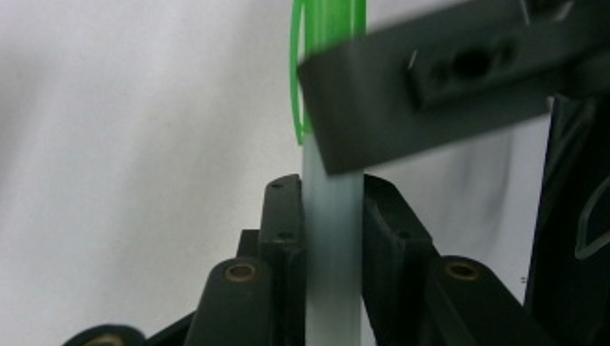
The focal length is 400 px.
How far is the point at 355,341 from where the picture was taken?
0.290 feet

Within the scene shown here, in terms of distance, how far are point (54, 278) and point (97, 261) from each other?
0.020 metres

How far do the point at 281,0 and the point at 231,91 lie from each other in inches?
2.16

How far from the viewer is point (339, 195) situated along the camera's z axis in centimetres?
8.8

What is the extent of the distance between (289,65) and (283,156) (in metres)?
0.046

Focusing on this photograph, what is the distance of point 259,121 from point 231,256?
65mm

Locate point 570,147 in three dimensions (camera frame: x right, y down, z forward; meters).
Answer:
(0.139, -0.014, 0.214)

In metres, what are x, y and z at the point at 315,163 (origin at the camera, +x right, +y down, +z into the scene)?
(0.002, -0.002, 0.093)

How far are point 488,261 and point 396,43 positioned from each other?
0.150 m

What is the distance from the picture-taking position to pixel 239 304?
0.197ft

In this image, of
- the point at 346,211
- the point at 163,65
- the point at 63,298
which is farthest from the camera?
the point at 163,65

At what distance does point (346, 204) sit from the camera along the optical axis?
0.088 metres

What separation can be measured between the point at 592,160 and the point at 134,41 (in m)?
0.243

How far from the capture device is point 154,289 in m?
0.177

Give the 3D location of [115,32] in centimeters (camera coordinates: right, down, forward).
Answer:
(-9.5, -7.0, 19.7)

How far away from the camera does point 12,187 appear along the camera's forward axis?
0.181m

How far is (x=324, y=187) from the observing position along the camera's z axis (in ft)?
0.290

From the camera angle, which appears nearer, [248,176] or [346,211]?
[346,211]

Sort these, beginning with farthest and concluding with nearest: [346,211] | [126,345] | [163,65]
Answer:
[163,65] → [346,211] → [126,345]

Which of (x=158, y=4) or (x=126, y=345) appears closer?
(x=126, y=345)

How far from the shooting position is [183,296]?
0.584 feet

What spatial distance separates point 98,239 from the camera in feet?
0.589

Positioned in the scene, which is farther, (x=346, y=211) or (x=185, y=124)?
(x=185, y=124)
